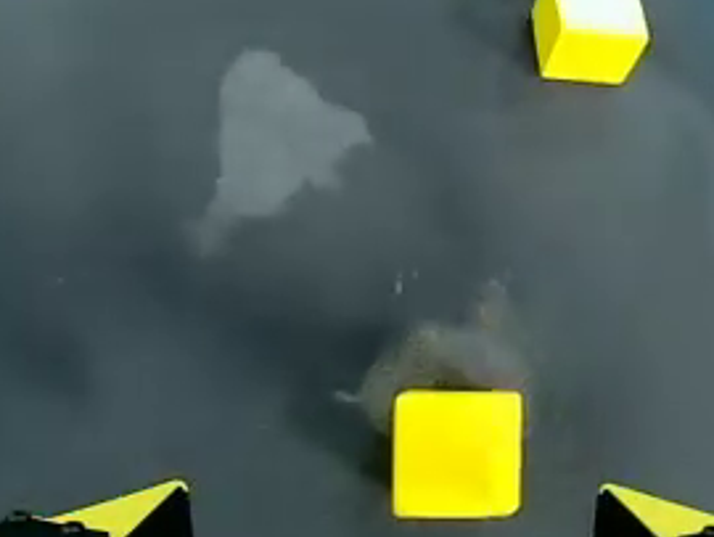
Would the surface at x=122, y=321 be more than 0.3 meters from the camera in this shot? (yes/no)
No

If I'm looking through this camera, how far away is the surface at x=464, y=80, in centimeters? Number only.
18.2

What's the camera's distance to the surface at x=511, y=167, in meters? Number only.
0.173

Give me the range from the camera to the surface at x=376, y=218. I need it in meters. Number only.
0.172

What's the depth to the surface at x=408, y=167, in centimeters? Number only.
17.5

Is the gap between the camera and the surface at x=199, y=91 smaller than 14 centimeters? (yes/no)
No

